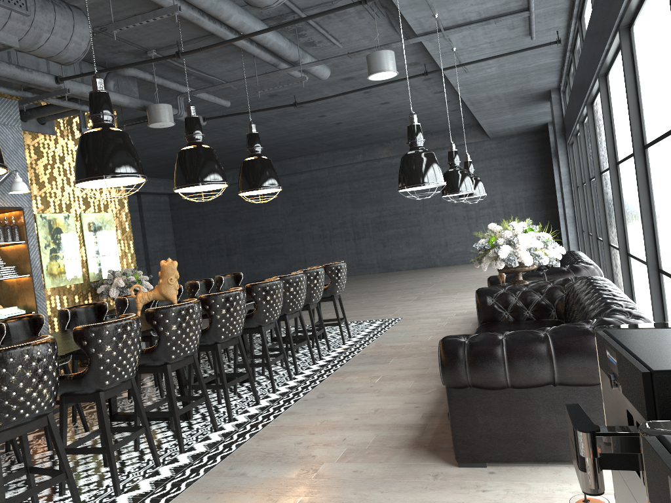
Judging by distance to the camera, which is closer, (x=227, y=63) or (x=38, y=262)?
(x=38, y=262)

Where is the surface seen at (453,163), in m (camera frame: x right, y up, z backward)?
(1.35, 0.94, -6.64)

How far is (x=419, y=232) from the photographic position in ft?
62.9

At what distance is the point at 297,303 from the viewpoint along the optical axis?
6388 mm

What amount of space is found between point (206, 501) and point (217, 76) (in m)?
7.69

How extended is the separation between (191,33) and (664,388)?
25.8 feet

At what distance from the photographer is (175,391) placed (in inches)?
247

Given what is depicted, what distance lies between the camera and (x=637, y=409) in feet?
2.67

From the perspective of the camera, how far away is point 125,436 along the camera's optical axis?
4.88m

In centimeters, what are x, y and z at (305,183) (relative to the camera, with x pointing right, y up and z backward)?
(-105, 220, -2042)

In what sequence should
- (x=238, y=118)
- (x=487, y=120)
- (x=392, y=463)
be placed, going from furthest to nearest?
1. (x=487, y=120)
2. (x=238, y=118)
3. (x=392, y=463)

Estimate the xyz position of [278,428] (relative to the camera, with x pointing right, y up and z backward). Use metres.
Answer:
(-0.45, -1.44, -4.58)

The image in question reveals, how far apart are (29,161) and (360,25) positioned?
5.07 meters

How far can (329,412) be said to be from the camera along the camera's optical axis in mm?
4820

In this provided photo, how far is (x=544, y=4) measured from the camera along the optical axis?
677 cm

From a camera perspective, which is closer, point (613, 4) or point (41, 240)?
point (613, 4)

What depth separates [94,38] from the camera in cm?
741

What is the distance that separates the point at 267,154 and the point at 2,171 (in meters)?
15.0

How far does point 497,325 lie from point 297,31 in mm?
5128

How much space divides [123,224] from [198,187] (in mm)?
3761

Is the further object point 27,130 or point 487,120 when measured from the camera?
point 487,120

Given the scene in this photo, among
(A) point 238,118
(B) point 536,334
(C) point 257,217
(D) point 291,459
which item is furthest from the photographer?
(C) point 257,217

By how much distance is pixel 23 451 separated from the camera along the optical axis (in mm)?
3473
